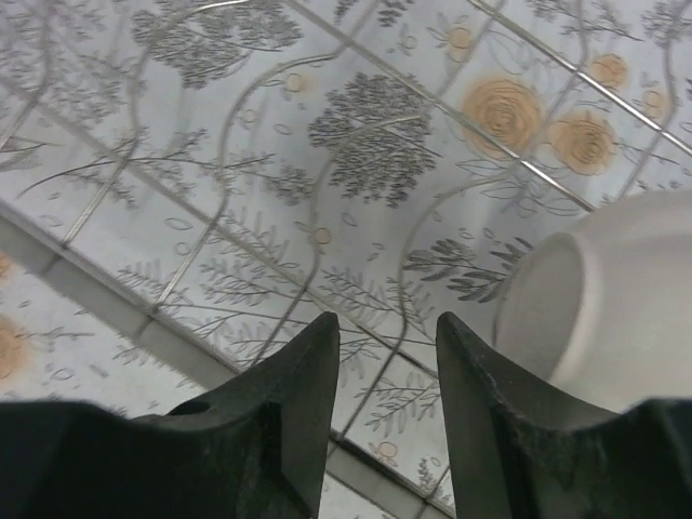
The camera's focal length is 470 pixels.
Find the distance between the white bowl at <673, 303> and the camera. Measure in mm. Answer in a sentence.
Answer: Relative to the camera, the white bowl at <673, 303> sits at a depth of 101 millimetres.
distance camera the point at <559, 311>
Measure in mm. Answer in a sentence.
Answer: The camera is separated from the point at <559, 311> by 119 millimetres.
What depth does the camera see the point at <537, 335> at in mm? Answer in a sentence.
Answer: The point at <537, 335> appears at a camera distance of 127 millimetres.
I'd like the distance from the camera to the point at <393, 209>. Measure in mm. Answer in a sentence.
Answer: From where the picture was taken, the point at <393, 209> is about 213 millimetres away.
Check which of the point at <108, 367> and the point at <602, 270> is farther from the camera. Answer in a sentence.
Answer: Between the point at <108, 367> and the point at <602, 270>, the more distant from the lens is the point at <108, 367>.
What's the depth of the point at <201, 407> in this frame in mm? Answer in a sentence.
Answer: In camera coordinates, the point at <201, 407> has a depth of 78 millimetres.
